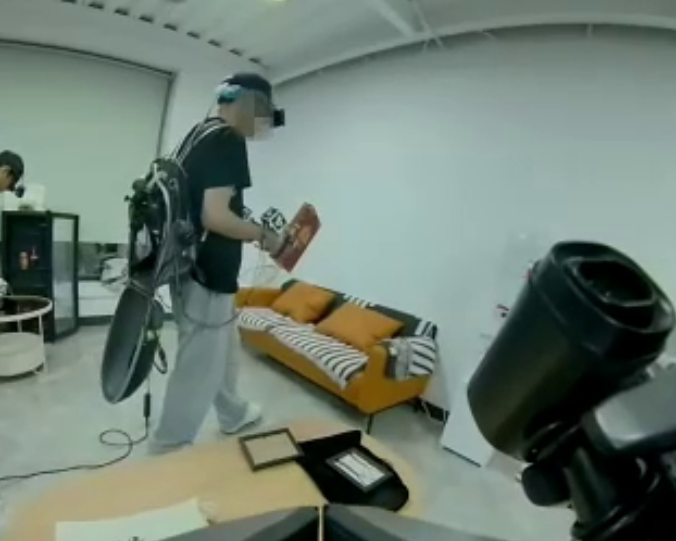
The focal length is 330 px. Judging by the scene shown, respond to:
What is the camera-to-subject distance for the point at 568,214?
170.3 cm

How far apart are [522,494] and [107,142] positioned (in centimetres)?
421.6

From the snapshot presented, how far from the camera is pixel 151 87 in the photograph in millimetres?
2966

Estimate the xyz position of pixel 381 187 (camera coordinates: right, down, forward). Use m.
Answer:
(0.330, -0.636, 2.553)

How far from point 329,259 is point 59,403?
223.0cm

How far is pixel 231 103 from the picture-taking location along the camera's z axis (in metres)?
1.147

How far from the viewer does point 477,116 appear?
2103mm

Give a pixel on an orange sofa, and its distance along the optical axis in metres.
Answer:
(335, 348), 2.049 metres

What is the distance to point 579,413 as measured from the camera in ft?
0.414

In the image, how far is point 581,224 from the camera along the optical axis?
1650 millimetres

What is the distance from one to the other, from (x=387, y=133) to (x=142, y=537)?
9.017ft

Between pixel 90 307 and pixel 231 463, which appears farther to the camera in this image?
pixel 90 307

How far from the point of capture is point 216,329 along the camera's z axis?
1.184 metres

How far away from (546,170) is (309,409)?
2032 mm

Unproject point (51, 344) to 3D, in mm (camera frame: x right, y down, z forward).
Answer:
(-2304, 473, 2061)

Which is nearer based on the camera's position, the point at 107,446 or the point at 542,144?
the point at 107,446

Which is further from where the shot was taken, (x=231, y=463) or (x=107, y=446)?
(x=107, y=446)

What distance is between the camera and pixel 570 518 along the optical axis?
3.849 ft
